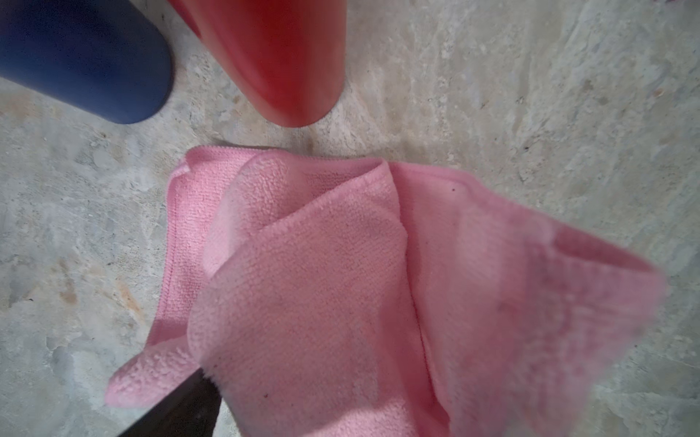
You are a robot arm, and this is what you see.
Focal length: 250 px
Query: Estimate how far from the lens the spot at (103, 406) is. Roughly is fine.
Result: 18 centimetres
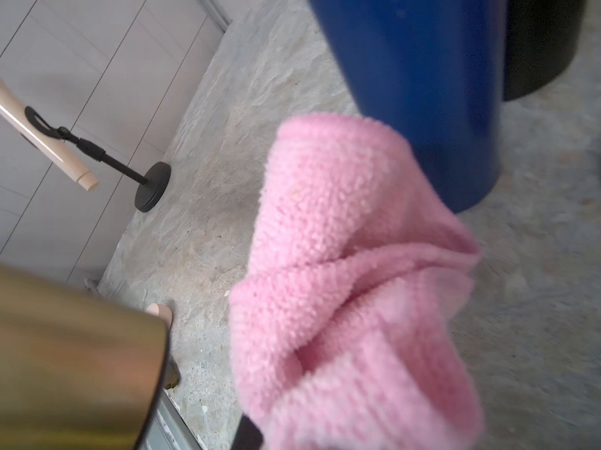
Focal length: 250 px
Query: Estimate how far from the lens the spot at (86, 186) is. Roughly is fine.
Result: 41 centimetres
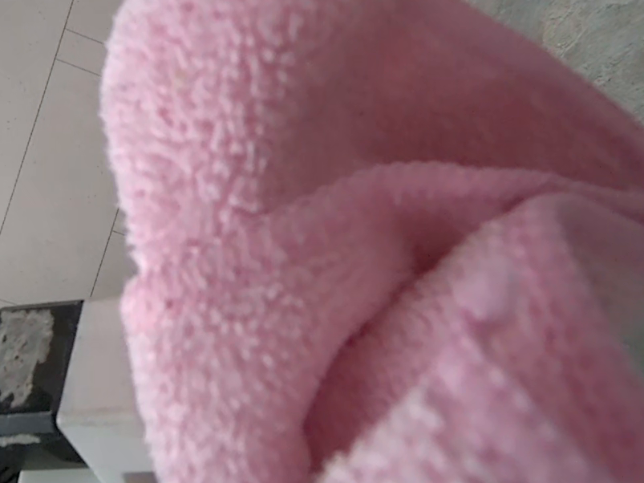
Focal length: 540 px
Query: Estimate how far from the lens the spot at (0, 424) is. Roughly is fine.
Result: 12 centimetres
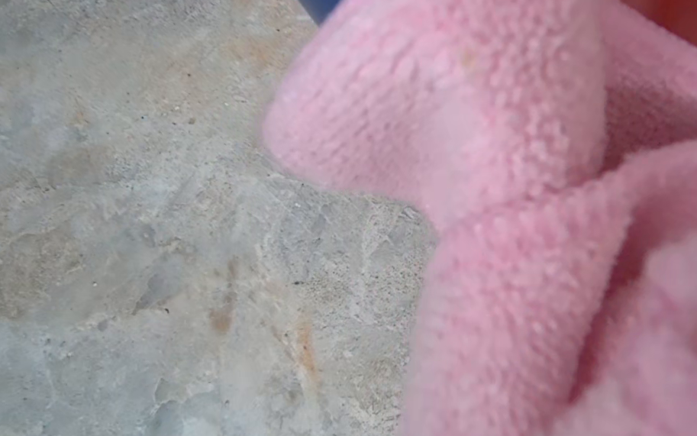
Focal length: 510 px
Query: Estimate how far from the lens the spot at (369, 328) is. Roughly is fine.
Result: 23 centimetres
